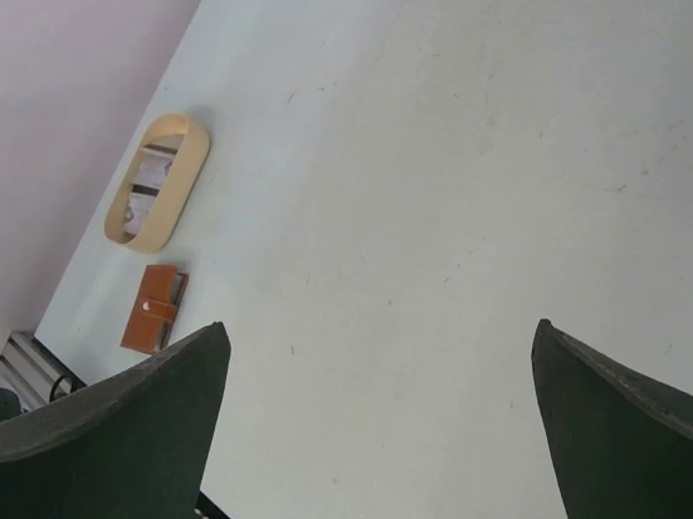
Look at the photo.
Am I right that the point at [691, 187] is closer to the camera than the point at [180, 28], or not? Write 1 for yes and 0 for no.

1

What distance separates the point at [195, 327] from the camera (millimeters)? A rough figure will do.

636 millimeters

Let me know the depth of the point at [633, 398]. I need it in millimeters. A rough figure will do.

89 millimeters

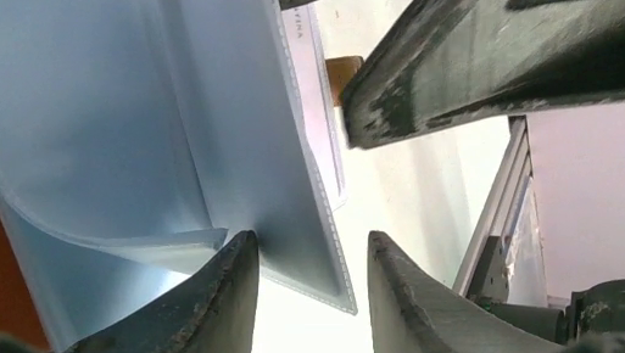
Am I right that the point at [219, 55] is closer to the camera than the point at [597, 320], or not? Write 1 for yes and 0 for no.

1

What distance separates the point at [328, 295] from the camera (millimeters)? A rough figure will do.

132 millimeters

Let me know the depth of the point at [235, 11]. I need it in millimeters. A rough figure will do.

120 millimeters

